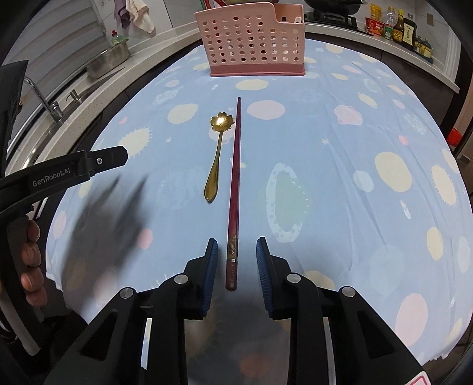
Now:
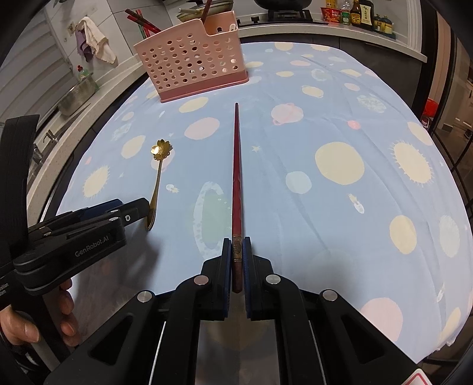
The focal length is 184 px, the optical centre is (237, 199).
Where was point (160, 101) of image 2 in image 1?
[209, 75]
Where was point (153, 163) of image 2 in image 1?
[211, 134]
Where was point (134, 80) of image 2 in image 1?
[173, 52]
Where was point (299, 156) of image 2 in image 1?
[363, 157]
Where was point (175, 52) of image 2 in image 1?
[239, 29]
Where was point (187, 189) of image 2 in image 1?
[257, 166]
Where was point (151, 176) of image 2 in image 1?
[209, 146]
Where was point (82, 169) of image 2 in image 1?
[114, 129]
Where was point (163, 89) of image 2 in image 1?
[216, 63]
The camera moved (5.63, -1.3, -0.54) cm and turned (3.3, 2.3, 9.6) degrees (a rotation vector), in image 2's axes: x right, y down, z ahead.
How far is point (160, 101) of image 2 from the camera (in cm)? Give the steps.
In image 1: (209, 75)
Lens distortion: too large to triangulate
Depth ≈ 32.3 cm
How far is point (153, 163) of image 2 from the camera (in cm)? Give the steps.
In image 1: (211, 134)
Lens distortion: too large to triangulate
Depth ≈ 21.2 cm
